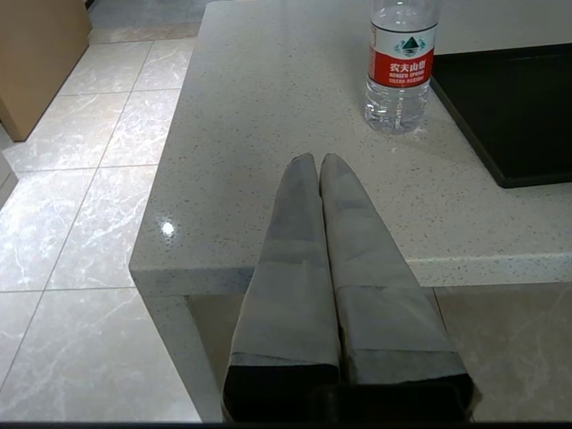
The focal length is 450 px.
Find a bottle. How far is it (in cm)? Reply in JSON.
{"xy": [405, 7], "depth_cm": 42.4}
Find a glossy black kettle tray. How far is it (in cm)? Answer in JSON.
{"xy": [553, 123], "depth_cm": 50.8}
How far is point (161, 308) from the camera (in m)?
0.425
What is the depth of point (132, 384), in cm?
119.4
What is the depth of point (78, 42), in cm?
271.3
